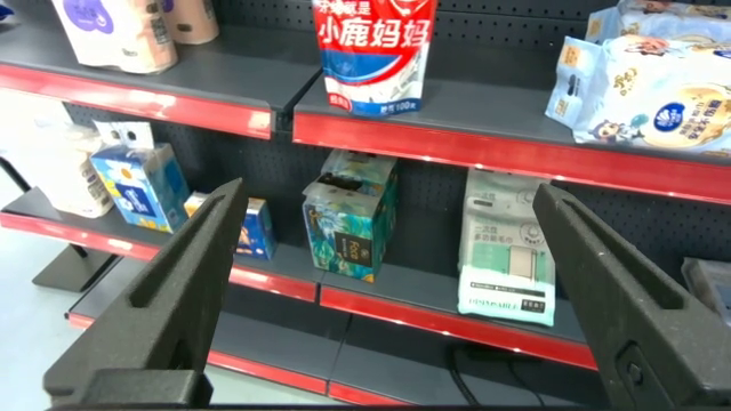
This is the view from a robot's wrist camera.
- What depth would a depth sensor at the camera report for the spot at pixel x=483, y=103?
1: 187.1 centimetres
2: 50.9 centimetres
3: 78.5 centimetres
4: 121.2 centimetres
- 2
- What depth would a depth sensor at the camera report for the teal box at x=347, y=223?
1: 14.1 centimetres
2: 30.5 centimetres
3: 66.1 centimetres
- 3
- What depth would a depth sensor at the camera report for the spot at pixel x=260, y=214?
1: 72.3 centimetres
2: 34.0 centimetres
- 1
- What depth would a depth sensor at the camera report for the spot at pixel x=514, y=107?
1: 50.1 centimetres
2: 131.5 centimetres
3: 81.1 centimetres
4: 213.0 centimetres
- 1
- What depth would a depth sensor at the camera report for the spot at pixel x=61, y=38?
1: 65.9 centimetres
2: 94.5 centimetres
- 1
